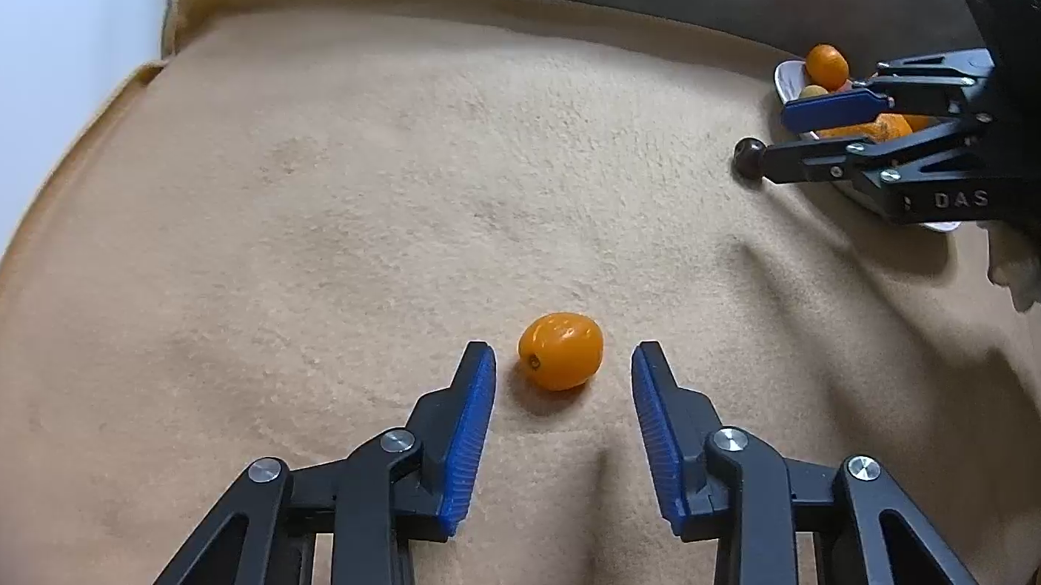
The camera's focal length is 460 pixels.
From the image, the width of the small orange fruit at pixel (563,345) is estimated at 25 mm.
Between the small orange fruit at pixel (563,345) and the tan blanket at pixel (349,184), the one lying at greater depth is the tan blanket.
